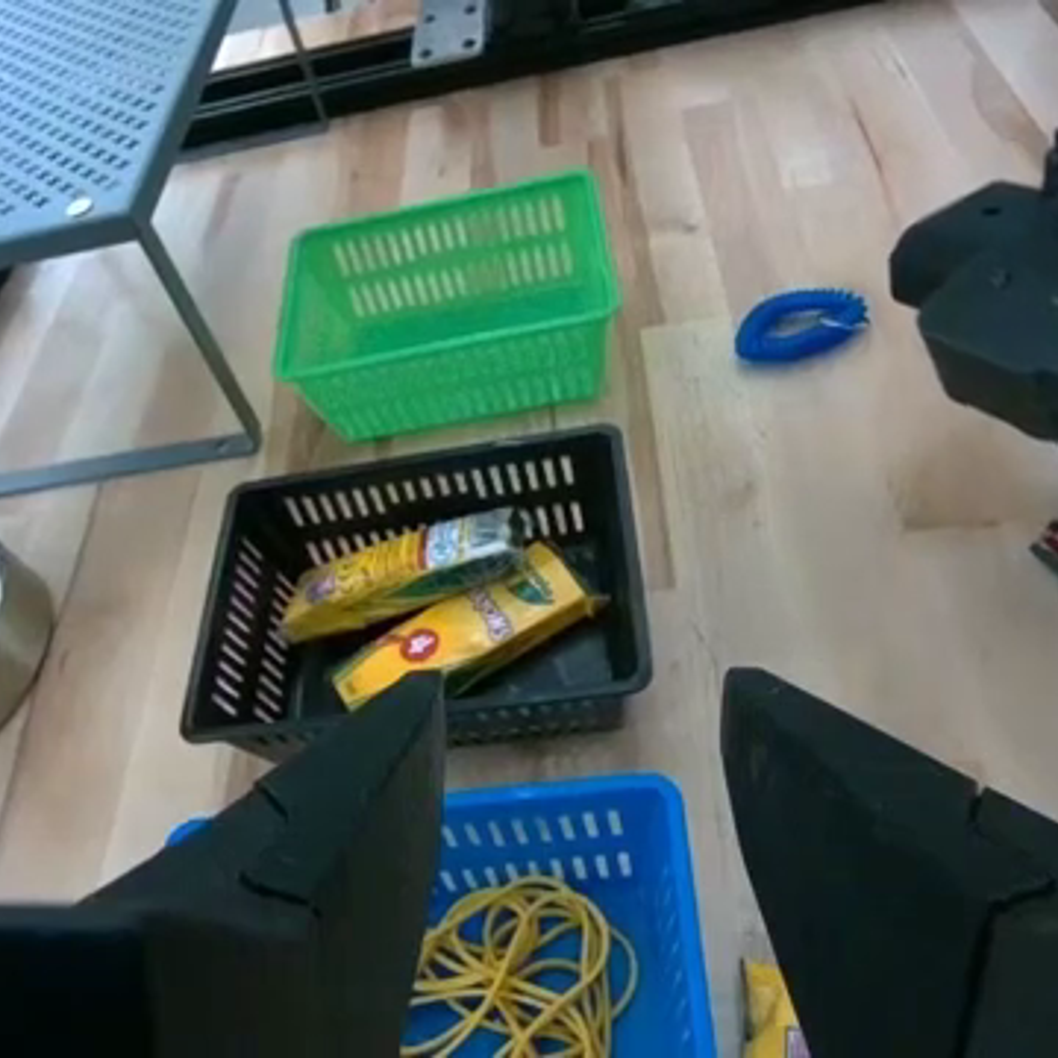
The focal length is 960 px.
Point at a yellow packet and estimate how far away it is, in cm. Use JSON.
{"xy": [483, 627], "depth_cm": 33.3}
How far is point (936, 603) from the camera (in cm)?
34.1
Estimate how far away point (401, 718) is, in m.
0.090
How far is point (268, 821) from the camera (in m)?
0.068
